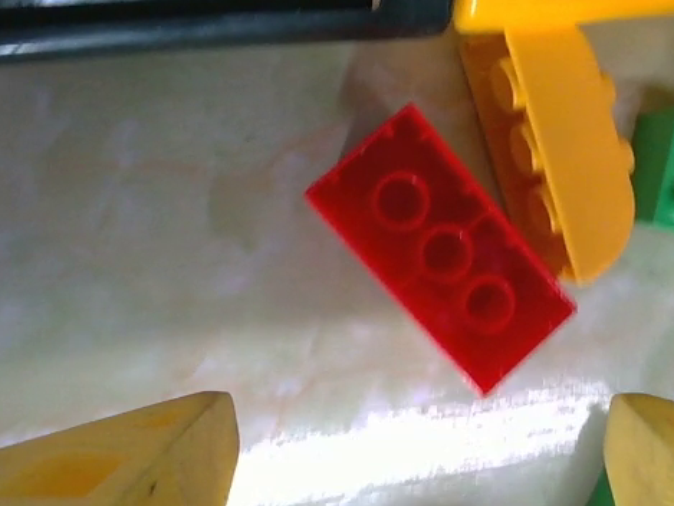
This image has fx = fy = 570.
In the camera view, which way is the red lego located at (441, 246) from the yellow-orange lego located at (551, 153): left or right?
left
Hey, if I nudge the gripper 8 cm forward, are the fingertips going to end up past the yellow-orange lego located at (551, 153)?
Yes.
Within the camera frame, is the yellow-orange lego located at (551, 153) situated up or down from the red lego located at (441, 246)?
up
